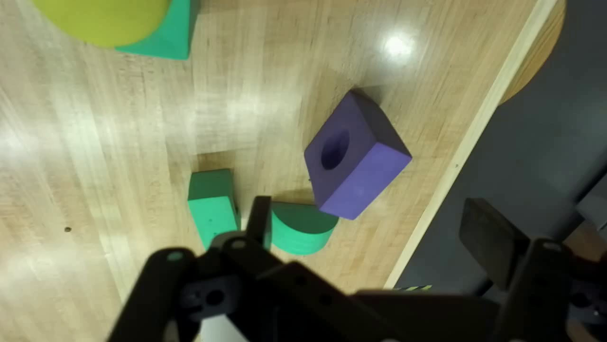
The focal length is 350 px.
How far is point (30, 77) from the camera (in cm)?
25.2
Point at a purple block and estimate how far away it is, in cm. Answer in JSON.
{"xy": [365, 176], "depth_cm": 26.4}
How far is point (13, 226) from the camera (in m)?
0.339
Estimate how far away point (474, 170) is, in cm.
183.8
